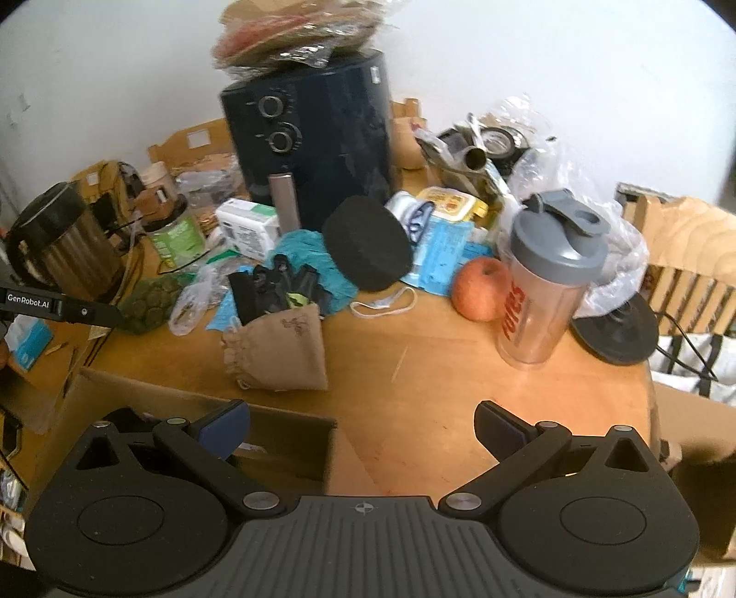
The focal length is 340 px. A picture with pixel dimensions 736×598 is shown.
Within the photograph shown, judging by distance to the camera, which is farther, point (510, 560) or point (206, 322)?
point (206, 322)

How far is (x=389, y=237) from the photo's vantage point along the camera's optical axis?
17.67 inches

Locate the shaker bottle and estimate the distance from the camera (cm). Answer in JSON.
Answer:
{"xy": [543, 286], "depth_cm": 26.3}

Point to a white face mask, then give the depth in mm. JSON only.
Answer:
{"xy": [386, 304], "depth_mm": 455}

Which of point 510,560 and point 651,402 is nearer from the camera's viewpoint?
point 510,560

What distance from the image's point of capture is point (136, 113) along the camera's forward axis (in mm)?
781

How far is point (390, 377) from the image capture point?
38.9cm

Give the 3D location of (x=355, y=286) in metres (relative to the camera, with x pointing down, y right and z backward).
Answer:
(-0.043, -0.009, -0.440)

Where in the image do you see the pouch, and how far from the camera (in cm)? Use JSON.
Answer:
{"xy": [279, 349], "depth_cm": 38.1}

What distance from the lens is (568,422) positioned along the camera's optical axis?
0.32 metres

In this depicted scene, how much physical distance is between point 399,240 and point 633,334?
34.8 cm

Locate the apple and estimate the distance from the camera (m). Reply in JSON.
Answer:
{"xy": [481, 288], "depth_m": 0.384}

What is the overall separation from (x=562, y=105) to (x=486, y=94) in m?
0.18

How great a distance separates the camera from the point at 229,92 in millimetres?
395

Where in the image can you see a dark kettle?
[56, 244]

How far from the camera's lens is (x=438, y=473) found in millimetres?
311

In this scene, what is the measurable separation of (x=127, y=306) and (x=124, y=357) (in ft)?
0.28

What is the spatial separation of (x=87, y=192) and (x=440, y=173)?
135.9cm

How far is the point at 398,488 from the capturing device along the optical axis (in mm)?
307

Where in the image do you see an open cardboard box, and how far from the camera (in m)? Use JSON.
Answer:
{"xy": [285, 442], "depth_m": 0.216}

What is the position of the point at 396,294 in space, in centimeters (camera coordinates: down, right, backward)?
(-3.4, 4.5, -46.3)

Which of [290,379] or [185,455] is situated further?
[290,379]

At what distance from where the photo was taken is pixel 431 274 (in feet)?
1.49
